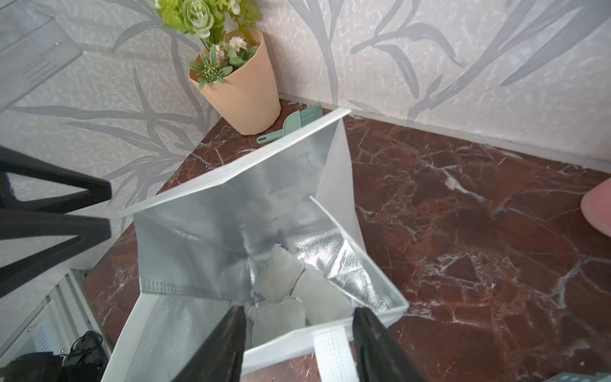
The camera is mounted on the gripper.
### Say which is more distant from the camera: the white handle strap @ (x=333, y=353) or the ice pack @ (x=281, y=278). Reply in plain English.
The ice pack, it's more distant.

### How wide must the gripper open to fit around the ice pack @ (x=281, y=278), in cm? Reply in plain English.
6.6 centimetres or so.

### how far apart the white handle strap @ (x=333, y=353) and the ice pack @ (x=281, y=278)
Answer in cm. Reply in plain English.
27.1 centimetres

